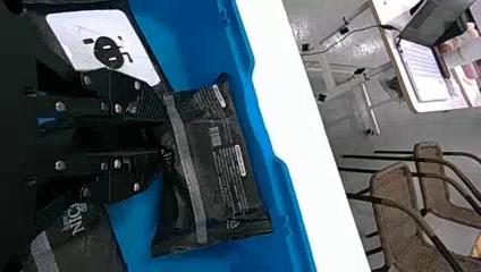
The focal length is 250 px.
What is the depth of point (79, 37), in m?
0.179
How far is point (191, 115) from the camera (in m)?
0.187
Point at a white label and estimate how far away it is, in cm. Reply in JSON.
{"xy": [78, 26], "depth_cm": 18.1}
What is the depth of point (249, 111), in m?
0.205
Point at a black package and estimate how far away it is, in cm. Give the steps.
Pixel: (214, 212)
Edges: (180, 92), (213, 244)
Size in the image = sqrt((213 - 180)^2 + (244 - 92)^2) = 156 px
True size: about 11.4 cm
Distance from the camera = focal length * true size / size in the image = 250 * 11.4 / 156 = 18.3 cm
